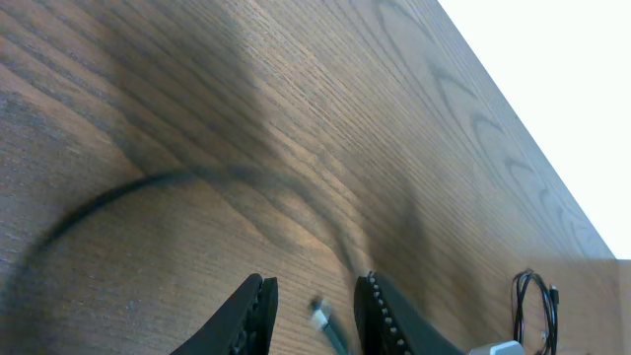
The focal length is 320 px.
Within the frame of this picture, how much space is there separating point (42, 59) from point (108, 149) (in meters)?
0.046

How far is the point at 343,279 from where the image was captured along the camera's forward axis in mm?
234

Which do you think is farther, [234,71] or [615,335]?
[615,335]

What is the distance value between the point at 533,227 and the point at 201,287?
1.699 ft

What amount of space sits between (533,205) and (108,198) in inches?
22.61

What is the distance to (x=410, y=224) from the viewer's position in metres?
0.294

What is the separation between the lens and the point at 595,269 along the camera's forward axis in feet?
2.314

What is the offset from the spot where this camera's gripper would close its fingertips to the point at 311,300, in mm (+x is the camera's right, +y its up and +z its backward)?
(-4, -48, -118)

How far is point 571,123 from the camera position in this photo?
1.667 ft

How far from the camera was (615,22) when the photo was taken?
1.234 ft

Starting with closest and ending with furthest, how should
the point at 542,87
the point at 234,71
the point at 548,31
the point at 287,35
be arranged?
the point at 234,71
the point at 287,35
the point at 548,31
the point at 542,87

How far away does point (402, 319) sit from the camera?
0.067 m

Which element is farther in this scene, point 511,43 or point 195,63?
point 511,43

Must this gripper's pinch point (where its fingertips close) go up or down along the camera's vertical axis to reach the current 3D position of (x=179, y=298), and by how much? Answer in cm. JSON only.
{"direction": "down", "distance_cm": 2.8}

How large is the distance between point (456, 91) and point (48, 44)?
0.382 m

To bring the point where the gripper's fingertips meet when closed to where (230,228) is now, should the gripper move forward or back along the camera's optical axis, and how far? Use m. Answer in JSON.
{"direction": "forward", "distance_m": 0.089}

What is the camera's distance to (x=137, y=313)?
15.0cm

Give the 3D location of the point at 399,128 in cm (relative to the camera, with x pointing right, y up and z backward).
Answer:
(7.7, 4.7, -30.3)

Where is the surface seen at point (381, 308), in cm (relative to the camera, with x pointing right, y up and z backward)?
(1.5, -3.1, -7.6)

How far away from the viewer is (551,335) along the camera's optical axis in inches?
18.84

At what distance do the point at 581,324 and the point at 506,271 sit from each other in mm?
338

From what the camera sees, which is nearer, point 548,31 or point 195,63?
point 195,63

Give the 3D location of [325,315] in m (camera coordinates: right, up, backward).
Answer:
(0.005, -0.094, -0.219)

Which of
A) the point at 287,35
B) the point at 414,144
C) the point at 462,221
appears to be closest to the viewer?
the point at 287,35

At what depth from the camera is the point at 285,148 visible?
21.6 centimetres

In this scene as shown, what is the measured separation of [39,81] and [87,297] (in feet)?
0.316

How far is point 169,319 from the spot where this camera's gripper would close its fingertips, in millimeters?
103
